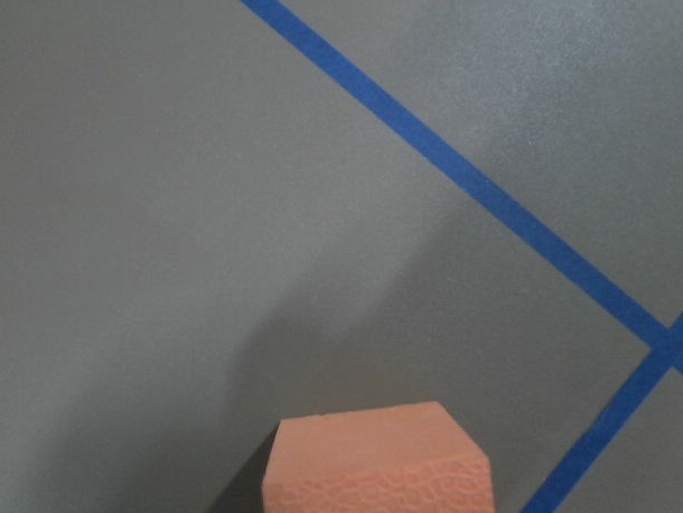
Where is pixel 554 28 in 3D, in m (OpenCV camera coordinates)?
(0.086, -0.091, 0.206)

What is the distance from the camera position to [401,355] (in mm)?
199

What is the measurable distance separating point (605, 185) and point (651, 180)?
0.061 ft

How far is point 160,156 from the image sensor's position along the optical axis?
201mm

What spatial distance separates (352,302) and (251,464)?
0.236 feet

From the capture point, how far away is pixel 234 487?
19.6 centimetres

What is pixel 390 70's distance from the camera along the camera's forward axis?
204mm

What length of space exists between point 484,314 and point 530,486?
6.8 centimetres

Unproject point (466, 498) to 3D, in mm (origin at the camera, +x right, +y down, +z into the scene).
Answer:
(33, 64, 137)

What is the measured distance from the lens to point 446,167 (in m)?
0.20

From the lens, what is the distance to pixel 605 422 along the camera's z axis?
0.20m

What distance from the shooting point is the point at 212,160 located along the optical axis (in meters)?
0.20

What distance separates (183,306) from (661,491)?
19.7 centimetres

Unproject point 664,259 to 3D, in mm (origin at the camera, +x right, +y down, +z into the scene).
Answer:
(127, 1, 203)

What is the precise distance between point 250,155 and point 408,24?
0.08 m

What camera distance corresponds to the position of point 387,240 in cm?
20.1

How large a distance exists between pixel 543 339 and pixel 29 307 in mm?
198

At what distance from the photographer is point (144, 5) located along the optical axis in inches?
8.03
